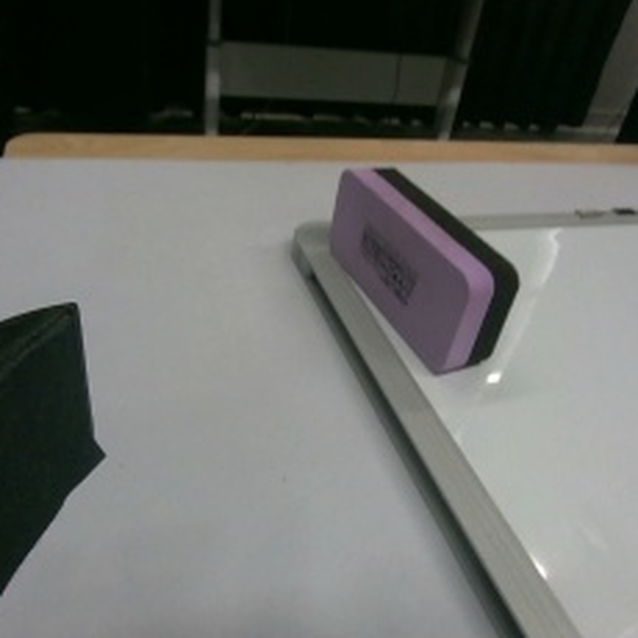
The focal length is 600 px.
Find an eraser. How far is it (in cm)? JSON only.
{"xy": [434, 276], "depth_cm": 24.8}
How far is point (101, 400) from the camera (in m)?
0.236
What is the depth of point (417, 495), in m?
0.219
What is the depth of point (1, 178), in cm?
36.9
